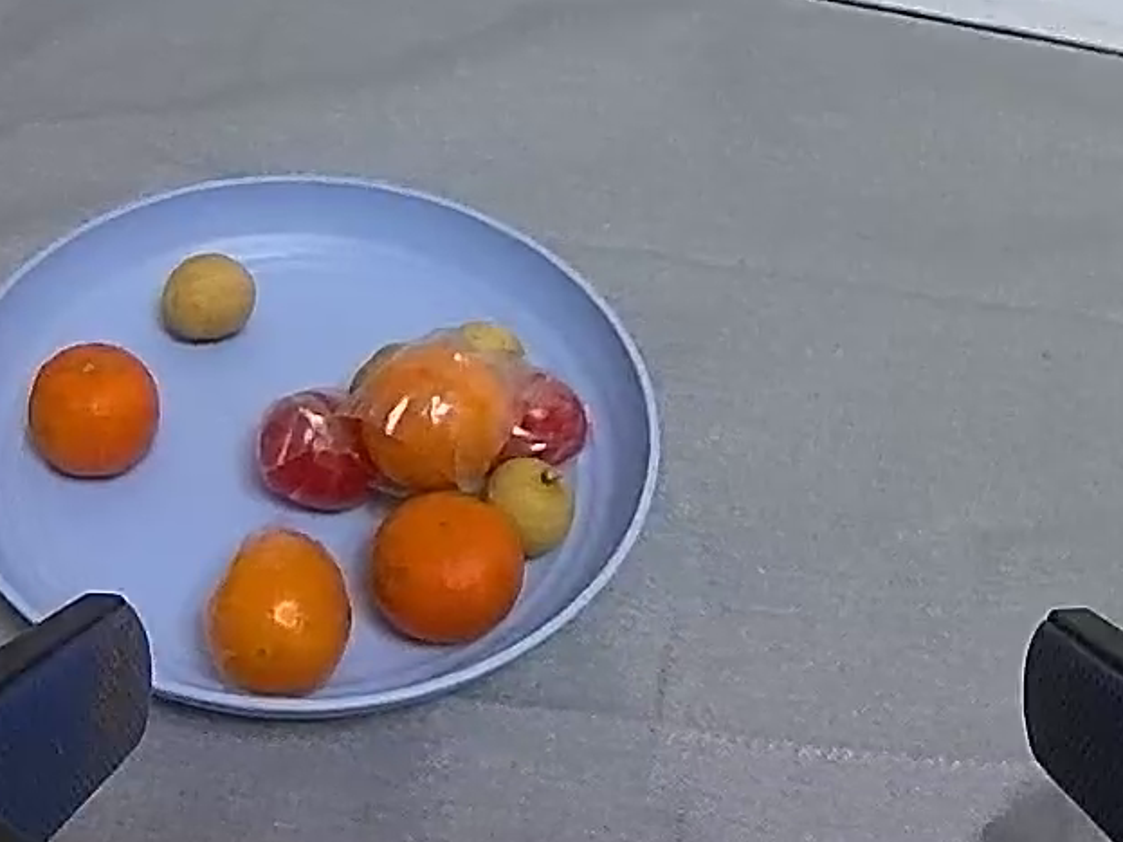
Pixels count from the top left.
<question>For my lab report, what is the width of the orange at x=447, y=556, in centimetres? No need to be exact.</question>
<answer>4 centimetres wide.</answer>
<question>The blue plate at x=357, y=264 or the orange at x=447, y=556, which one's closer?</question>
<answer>The nearer one is the orange.</answer>
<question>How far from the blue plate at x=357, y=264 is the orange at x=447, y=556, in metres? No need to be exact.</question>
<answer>Approximately 0.13 metres.</answer>
